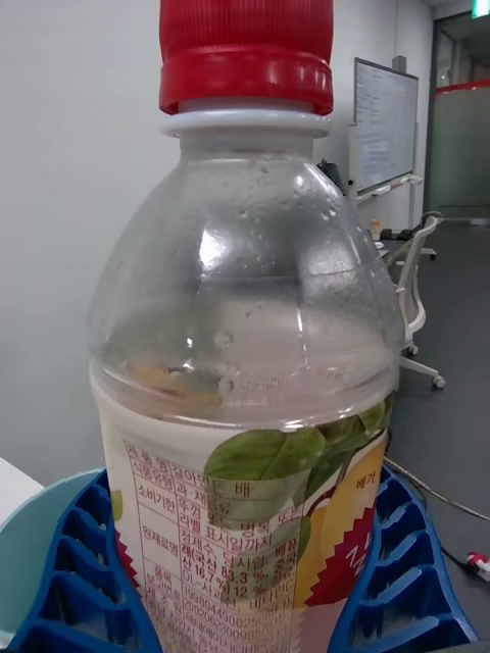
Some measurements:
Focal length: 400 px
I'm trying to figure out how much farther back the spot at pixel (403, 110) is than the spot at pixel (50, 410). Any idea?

208cm.

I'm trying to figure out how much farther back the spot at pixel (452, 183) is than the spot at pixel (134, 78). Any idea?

409cm.

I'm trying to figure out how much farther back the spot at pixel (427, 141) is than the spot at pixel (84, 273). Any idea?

415cm.

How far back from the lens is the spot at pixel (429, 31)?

497cm.

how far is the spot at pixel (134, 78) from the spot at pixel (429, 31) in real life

516cm.

